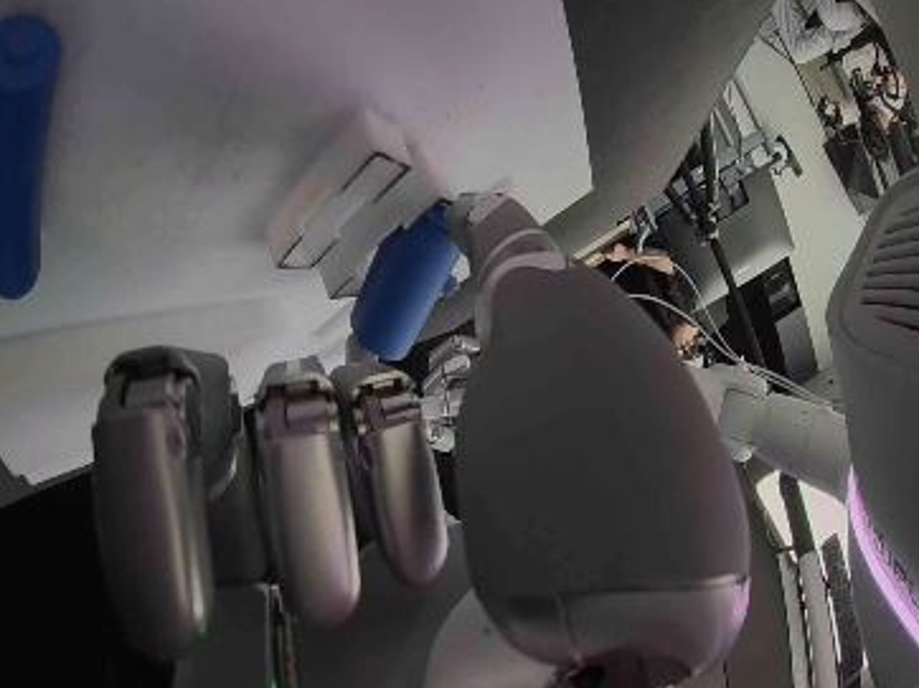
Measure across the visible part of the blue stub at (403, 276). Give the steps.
Real span ~ 2.9 cm
Edges: (375, 259), (437, 297)
Span in the image = sqrt((437 - 375)**2 + (297 - 259)**2) = 73 px
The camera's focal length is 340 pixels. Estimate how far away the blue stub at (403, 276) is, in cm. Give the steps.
Distance = focal length * real span / span in the image = 340 * 2.9 / 73 = 13.5 cm
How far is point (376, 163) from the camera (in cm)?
9.5
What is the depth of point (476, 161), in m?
0.154
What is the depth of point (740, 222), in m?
1.097
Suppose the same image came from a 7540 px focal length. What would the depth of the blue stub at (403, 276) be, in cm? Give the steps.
Distance = focal length * real span / span in the image = 7540 * 2.9 / 73 = 299.5 cm
